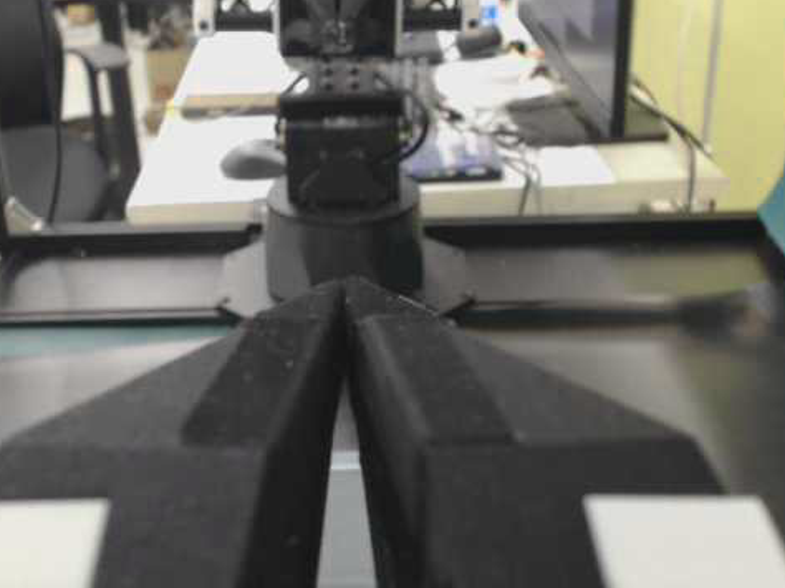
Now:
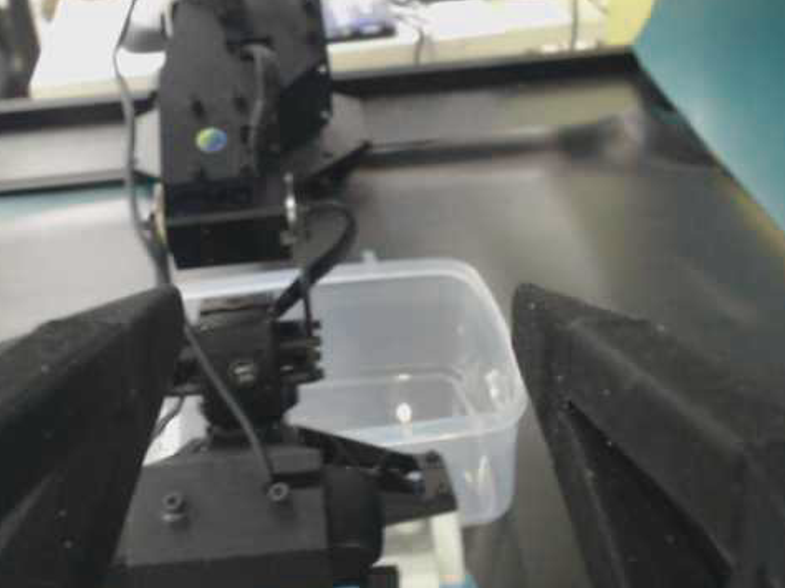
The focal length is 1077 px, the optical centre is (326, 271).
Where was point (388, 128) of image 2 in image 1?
[493, 283]
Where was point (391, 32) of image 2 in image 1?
[497, 175]
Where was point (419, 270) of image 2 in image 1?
hidden
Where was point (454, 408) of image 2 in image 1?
out of view
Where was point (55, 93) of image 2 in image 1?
[150, 216]
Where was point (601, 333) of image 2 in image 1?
on the gripper
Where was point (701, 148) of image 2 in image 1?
out of view
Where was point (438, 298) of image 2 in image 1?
hidden
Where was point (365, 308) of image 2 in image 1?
hidden
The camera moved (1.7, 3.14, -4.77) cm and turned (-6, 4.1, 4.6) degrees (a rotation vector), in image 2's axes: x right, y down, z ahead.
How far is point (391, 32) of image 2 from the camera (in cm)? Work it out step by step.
In image 1: (497, 175)
Lens distortion: small
Without the rotation = (497, 175) rotated by (6, -4.1, -4.6) degrees = (408, 51)
Shift in y = 51 - 32 = 19 px
Pixels from centre = 51 - 271 = -220 px
Depth = (focal length * move down - pixels from centre * move ahead) / shift = (1077 * 3.14 - (-220) * (-4.77)) / 19 = (3381.78 - 1049.4) / 19 = 2332.38 / 19 = 122.8 cm
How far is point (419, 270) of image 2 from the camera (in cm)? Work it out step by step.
In image 1: hidden, so can't triangulate
Estimated depth ≈ 60.6 cm
